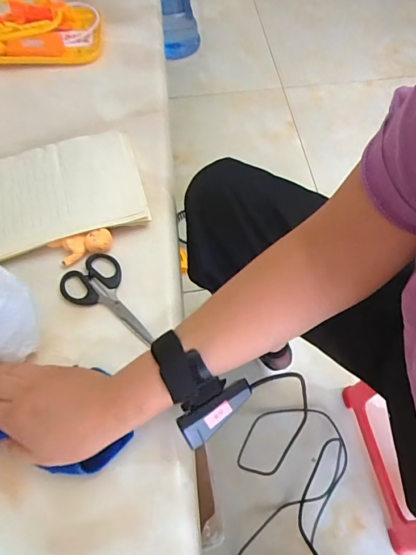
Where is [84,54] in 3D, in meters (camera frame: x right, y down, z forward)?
(-0.207, -0.386, 0.696)

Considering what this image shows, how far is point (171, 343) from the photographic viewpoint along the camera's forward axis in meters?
0.347

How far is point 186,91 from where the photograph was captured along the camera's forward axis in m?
1.325

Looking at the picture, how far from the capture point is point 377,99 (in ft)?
3.918

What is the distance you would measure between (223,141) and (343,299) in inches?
39.96

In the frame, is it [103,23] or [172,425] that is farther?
[103,23]

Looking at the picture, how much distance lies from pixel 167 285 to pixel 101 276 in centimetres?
7.4

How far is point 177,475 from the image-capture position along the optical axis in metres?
0.365

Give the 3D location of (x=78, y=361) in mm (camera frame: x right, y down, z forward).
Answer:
(-129, 84, 435)

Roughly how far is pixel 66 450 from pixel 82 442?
0.58 inches

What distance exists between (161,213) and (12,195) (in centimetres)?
18.8

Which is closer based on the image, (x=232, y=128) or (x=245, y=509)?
(x=245, y=509)

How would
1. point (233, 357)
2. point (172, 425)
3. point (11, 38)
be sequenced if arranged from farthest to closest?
point (11, 38)
point (172, 425)
point (233, 357)

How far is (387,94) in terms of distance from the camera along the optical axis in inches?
47.19

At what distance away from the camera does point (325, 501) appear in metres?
0.698

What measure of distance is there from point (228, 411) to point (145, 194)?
0.968 ft

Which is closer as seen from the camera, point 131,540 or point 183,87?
point 131,540

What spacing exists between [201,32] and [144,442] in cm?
143.9

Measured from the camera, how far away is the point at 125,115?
2.010ft

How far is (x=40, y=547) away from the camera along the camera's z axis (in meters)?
0.348

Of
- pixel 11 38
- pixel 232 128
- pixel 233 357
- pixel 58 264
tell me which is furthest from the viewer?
pixel 232 128

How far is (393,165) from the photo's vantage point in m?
0.236

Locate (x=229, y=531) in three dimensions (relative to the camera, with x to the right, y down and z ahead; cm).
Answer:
(4.4, 44.1, 71.2)
